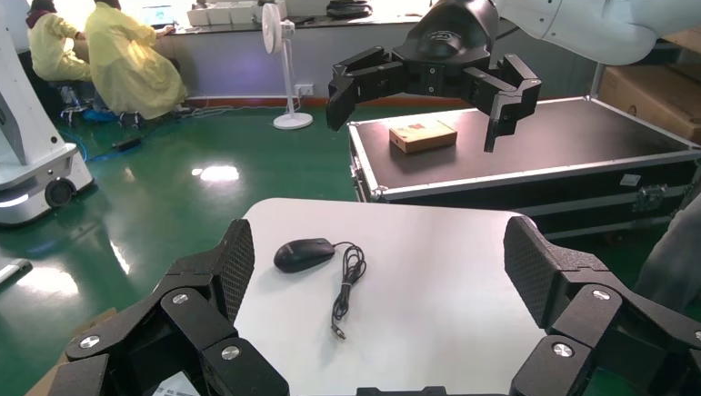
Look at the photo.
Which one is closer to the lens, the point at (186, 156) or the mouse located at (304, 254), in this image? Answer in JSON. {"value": "mouse located at (304, 254)"}
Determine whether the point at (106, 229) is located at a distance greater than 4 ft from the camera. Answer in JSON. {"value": true}
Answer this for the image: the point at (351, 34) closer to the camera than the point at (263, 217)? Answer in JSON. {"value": false}
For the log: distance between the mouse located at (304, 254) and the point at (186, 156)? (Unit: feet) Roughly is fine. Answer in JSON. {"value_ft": 9}
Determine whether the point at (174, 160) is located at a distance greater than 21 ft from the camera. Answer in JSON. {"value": false}
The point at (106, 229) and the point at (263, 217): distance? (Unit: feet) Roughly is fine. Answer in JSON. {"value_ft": 6}
